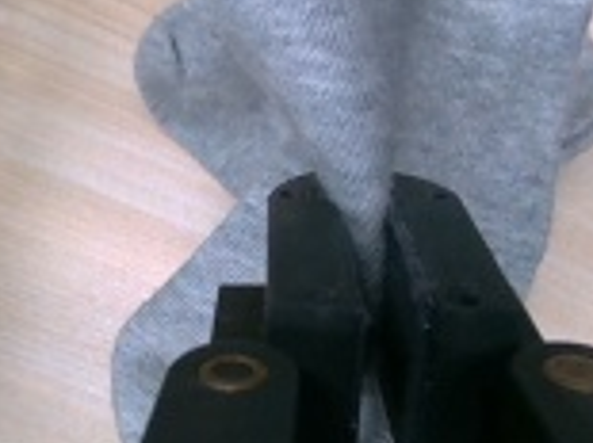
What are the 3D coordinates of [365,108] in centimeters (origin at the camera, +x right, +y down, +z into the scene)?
(0.8, -1.4, 10.1)

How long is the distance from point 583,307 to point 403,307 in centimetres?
13.5

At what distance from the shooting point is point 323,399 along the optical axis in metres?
0.081

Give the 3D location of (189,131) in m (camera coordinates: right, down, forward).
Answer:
(-0.026, -0.022, 0.205)

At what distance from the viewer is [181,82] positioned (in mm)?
201

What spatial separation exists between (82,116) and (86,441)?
8.7 centimetres

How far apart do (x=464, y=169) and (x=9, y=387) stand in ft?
0.452

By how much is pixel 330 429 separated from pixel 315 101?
3.9cm

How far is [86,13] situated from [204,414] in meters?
0.164

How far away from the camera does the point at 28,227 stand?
0.217 meters

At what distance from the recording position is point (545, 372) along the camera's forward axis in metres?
0.074

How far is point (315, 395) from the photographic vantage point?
0.081m

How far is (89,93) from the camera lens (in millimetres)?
212

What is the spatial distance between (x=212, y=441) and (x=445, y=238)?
40 mm

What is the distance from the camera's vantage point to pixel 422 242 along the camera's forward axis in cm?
9.2

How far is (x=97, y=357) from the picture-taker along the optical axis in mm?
221

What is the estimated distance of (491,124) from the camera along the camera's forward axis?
0.160 m

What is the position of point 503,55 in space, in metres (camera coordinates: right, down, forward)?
(0.040, -0.032, 0.160)
